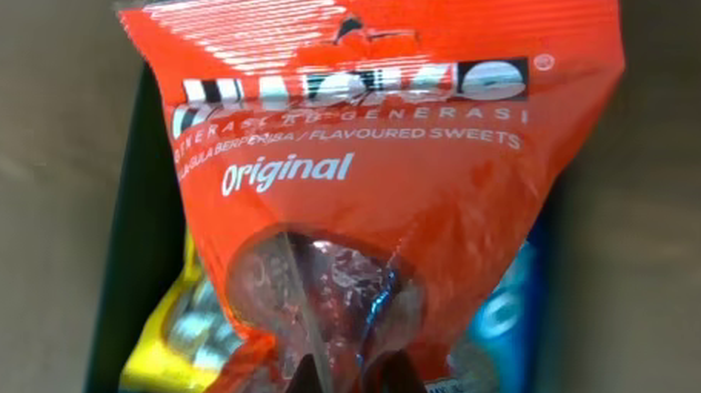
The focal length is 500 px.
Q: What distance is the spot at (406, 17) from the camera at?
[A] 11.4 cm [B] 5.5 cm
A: [A]
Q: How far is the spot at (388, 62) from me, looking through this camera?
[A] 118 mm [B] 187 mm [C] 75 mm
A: [A]
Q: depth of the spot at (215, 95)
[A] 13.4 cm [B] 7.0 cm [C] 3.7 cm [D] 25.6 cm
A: [A]
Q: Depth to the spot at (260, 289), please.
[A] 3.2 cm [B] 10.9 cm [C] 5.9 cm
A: [B]
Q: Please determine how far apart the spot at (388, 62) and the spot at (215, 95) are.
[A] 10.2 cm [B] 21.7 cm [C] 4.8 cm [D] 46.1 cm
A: [C]
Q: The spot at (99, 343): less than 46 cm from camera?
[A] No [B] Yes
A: [B]
